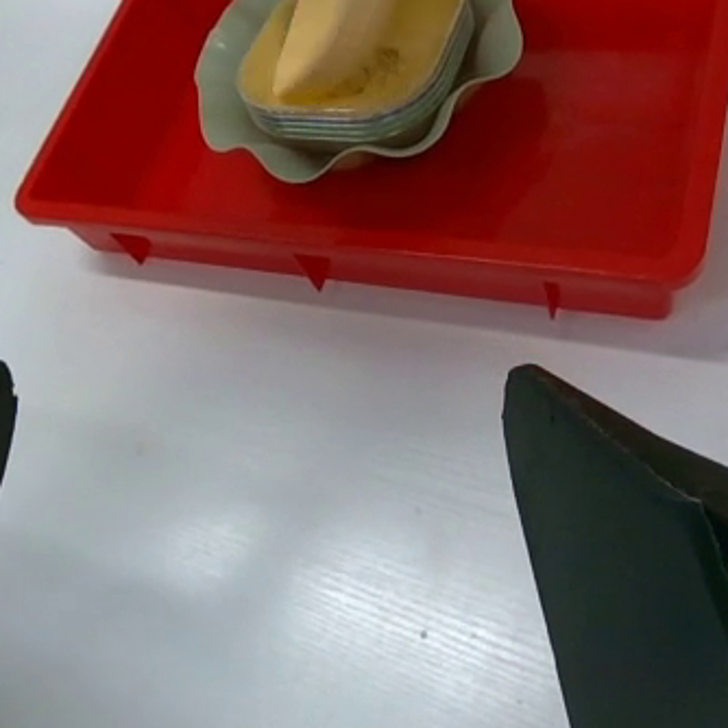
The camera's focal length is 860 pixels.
1. How far do I shift left or right to line up with the red plastic bin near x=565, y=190? A rough figure will do. Tell me briefly.
171 millimeters to the right.
2. how much further does the gripper need to advance to be level with the red plastic bin
A rough figure will do. Tell me briefly.
288 millimeters ahead.
